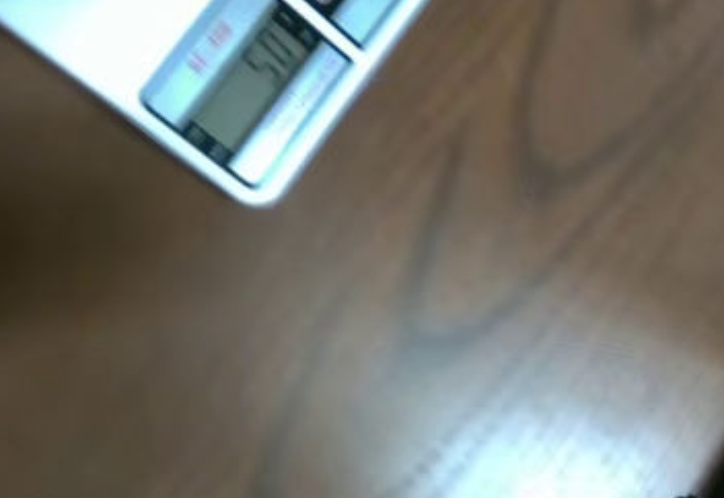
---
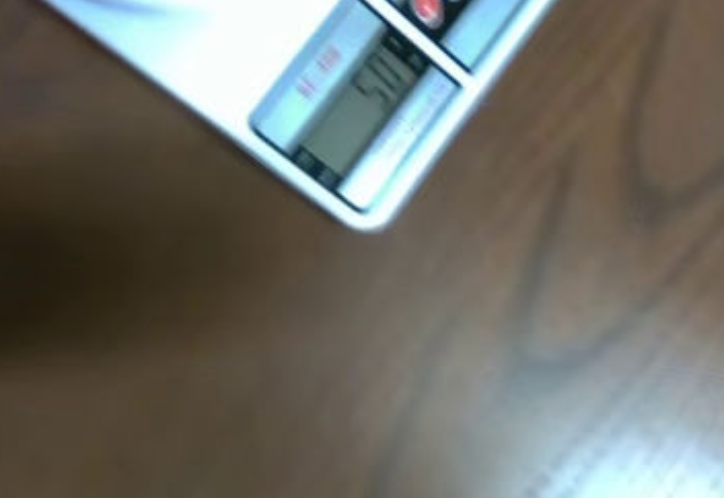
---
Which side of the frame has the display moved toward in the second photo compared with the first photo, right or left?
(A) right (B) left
A
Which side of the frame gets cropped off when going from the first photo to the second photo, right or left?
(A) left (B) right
B
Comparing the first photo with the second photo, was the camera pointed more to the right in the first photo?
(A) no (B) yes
B
